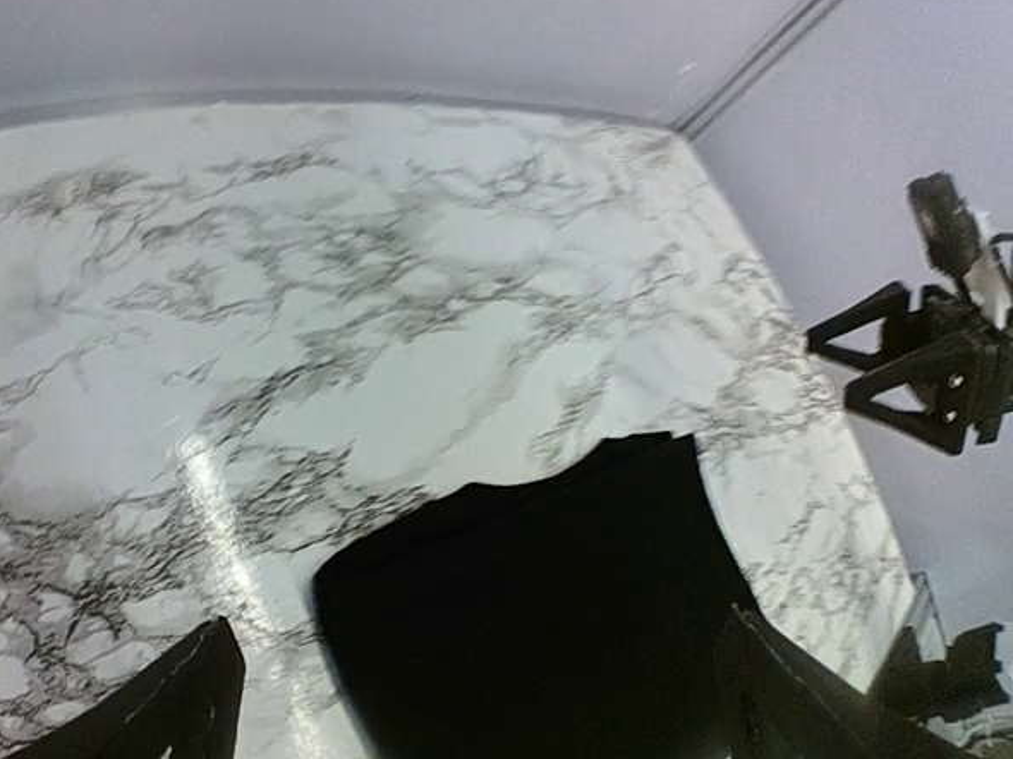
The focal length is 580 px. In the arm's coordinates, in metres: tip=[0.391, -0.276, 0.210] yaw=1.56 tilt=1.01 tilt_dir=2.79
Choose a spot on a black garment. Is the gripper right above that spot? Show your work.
Black garment: at (538, 620)
Going straight down, the gripper lands at: (283, 641)
Offset right in the image ~ 0.150 m
Offset up in the image ~ 0.017 m
Image right, in the arm's axes = (cos(yaw), sin(yaw)) = (cos(1.56), sin(1.56)) = (0.011, 1.000)
Image up, in the arm's axes = (-sin(yaw), cos(yaw)) = (-1.000, 0.011)
Move = offset right * image right + offset up * image up = 0.150 * (0.011, 1.000) + 0.017 * (-1.000, 0.011) = (-0.015, 0.150) m
New position = tip + move = (0.391, -0.276) + (-0.015, 0.150) = (0.376, -0.126) m
Length of the move = sqrt((-0.015)**2 + 0.150**2) = 0.151 m
Lined up (within 0.02 m)? 0.151 >= 0.02, so no
